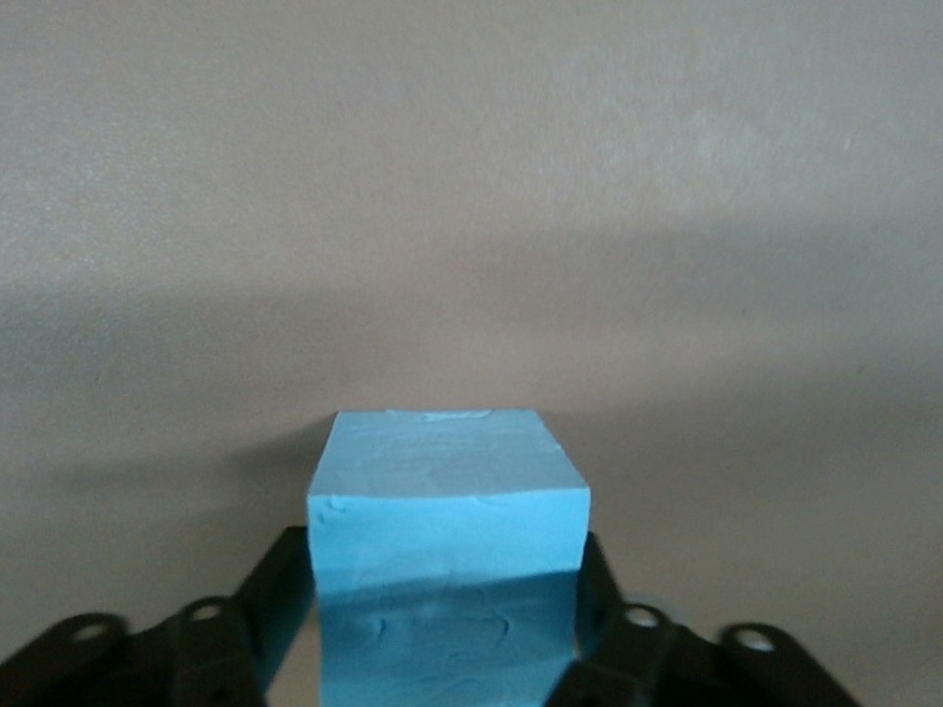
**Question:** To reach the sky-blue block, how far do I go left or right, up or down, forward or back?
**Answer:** right by 0.5 cm, up by 3.2 cm, back by 3.9 cm

